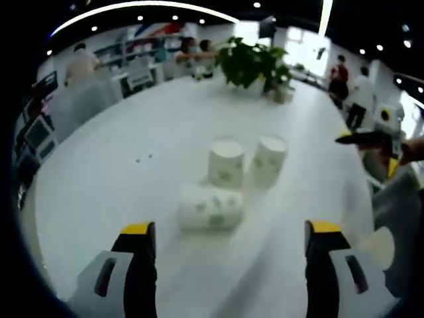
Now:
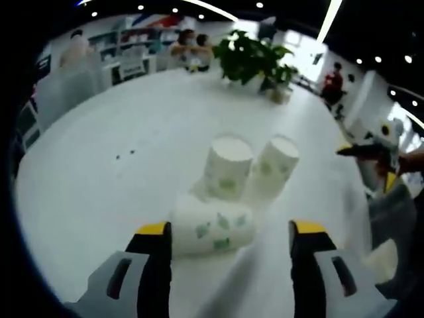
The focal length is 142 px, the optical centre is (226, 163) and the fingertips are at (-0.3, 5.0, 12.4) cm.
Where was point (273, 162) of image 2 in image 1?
[264, 157]
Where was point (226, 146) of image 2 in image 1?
[222, 146]
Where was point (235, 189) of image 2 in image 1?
[232, 179]
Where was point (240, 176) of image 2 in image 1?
[233, 169]
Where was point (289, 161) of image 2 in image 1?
[277, 155]
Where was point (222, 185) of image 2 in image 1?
[221, 176]
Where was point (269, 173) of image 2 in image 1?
[261, 166]
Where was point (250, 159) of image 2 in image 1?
[241, 155]
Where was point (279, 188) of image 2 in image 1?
[273, 179]
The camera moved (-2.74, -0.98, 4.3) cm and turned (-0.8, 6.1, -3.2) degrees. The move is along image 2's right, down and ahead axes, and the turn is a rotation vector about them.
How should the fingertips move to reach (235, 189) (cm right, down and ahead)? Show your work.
Same point in image 1: (232, 179)
Lens distortion: small
Corrected for the turn = (232, 179) rotated by (0.8, -6.1, 3.2) degrees = (216, 177)
Disparity in x = 216 − 235 = -19 px
Pixels from centre = 216 − 226 = -10 px
Depth = (focal length × move right − pixels from centre × move ahead) / disparity = (142 × (-2.74) − (-10) × 4.3) / (-19) = (-389.08 − (-43)) / (-19) = -346.08 / (-19) = 18.2 cm
Right of the camera = (x − centre x) × depth / focal length = (235 − 226) × 18.2 / 142 = 1.2 cm
Down from the camera = (y − centre y) × depth / focal length = (189 − 163) × 18.2 / 142 = 3.3 cm
From the fingertips = (right, down, depth) − fingertips = (1.2, 3.3, 18.2) − (-0.3, 5.0, 12.4) = (1.5, -1.7, 5.8) cm
Would the fingertips close on that exact spot? no
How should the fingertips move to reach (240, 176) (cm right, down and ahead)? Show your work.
Same point in image 1: (233, 169)
Lens distortion: small
Corrected for the turn = (233, 169) rotated by (0.8, -6.1, 3.2) degrees = (218, 167)
Disparity in x = 218 − 240 = -22 px
Pixels from centre = 218 − 226 = -8 px
Depth = (focal length × move right − pixels from centre × move ahead) / disparity = (142 × (-2.74) − (-8) × 4.3) / (-22) = (-389.08 − (-34.4)) / (-22) = -354.68 / (-22) = 16.1 cm
Right of the camera ≈ 1.5 cm
Down from the camera ≈ 1.6 cm
From the fingertips = (right, down, depth) − fingertips = (1.5, 1.6, 16.1) − (-0.3, 5.0, 12.4) = (1.8, -3.4, 3.7) cm
Would the fingertips close on that exact spot? no
